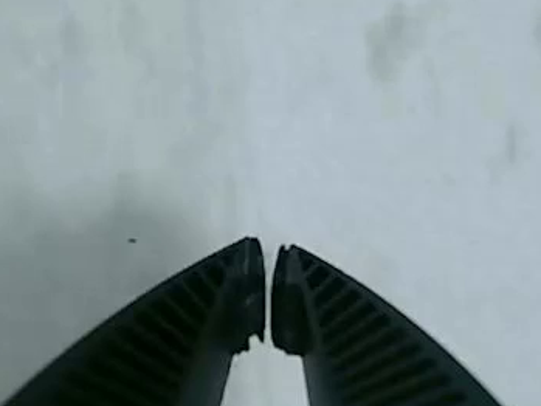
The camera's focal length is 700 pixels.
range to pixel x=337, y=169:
7.1 in
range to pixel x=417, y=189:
7.4 in
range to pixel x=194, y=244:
6.5 in
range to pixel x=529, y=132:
7.9 in
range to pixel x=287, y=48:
6.9 in
